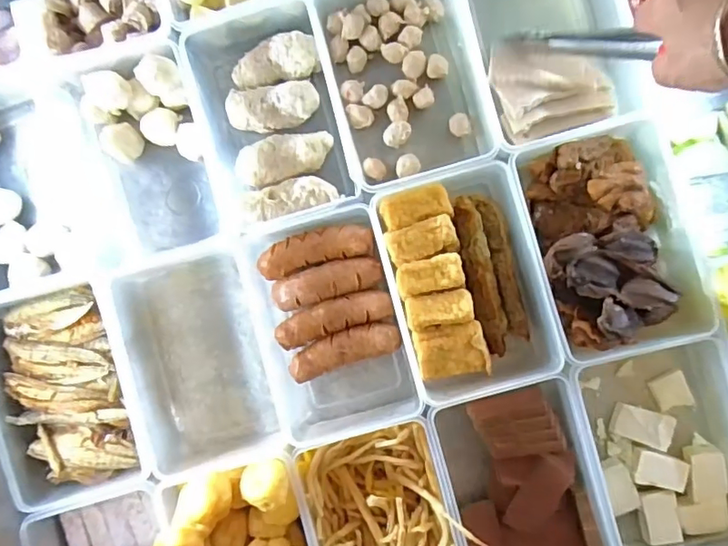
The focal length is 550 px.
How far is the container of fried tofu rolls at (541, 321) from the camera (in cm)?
48.7
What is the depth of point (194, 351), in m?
0.47
